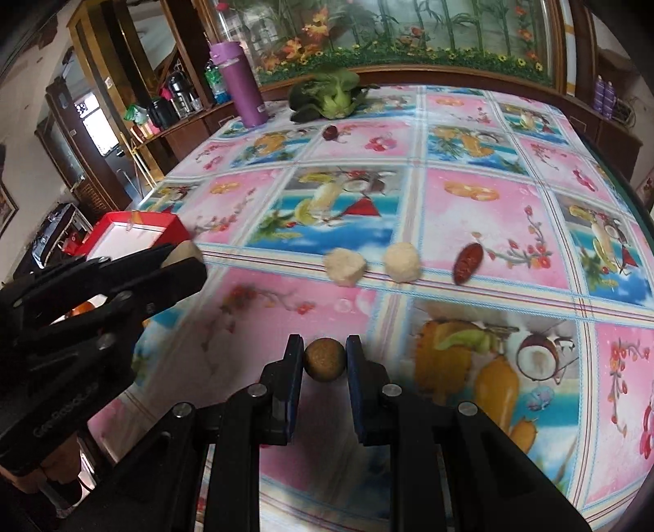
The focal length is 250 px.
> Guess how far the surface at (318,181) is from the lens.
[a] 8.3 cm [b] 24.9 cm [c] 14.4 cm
[b] 24.9 cm
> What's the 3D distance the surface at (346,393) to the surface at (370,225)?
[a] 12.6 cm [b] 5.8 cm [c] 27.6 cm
[a] 12.6 cm
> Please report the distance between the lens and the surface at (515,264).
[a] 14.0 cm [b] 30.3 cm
[a] 14.0 cm
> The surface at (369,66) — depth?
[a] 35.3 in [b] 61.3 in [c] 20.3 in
[a] 35.3 in
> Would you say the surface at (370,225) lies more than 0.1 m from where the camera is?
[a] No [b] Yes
[b] Yes
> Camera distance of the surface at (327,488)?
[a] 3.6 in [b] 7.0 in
[a] 3.6 in
